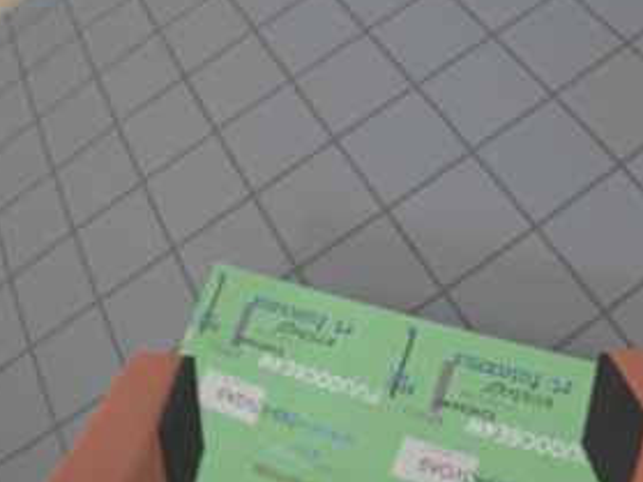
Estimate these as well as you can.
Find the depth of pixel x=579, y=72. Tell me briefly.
Pixel x=579, y=72 is at a depth of 25.8 cm.
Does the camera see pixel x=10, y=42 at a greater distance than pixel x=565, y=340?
Yes.
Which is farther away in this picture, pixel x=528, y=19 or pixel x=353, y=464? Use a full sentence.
In terms of distance to the camera, between pixel x=528, y=19 and pixel x=353, y=464 the larger belongs to pixel x=528, y=19.
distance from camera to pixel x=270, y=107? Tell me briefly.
In camera coordinates, pixel x=270, y=107 has a depth of 29.7 cm.
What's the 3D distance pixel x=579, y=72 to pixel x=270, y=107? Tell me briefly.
The distance separating pixel x=579, y=72 and pixel x=270, y=107 is roughly 12.8 cm.
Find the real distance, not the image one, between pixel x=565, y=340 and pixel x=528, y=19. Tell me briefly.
The estimated distance from pixel x=528, y=19 to pixel x=565, y=340 is 13.4 cm.
